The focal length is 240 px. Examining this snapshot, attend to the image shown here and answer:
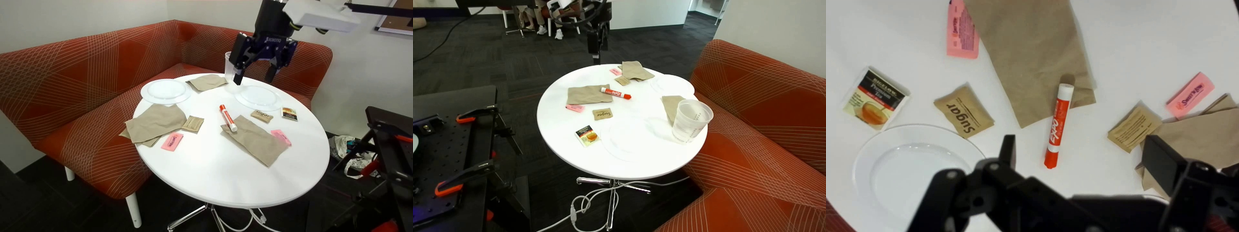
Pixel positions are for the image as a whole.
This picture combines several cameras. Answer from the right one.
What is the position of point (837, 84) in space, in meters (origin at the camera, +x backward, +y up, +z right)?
(-0.269, 0.036, -0.224)

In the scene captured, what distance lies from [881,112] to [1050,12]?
23.1 centimetres

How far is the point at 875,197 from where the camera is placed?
327 millimetres

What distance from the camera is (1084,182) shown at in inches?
14.41

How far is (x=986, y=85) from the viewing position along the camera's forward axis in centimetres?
29.0

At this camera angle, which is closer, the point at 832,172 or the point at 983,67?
the point at 983,67

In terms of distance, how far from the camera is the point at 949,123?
0.995ft

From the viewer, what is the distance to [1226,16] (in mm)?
290

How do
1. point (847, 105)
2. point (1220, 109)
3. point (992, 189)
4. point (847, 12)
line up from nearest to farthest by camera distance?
point (992, 189), point (847, 12), point (847, 105), point (1220, 109)

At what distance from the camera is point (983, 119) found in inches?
11.94

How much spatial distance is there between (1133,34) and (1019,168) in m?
0.23

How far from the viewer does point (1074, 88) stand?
30.1 cm

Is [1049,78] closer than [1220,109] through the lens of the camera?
Yes

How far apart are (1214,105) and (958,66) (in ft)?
1.14

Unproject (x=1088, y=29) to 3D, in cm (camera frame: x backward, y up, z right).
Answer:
(-27.8, 10.2, 6.3)

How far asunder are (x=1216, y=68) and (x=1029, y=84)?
25.0 centimetres

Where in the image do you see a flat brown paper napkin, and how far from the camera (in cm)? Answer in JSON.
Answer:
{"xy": [1032, 52], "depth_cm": 27.8}

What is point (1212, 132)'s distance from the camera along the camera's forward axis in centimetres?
34.2
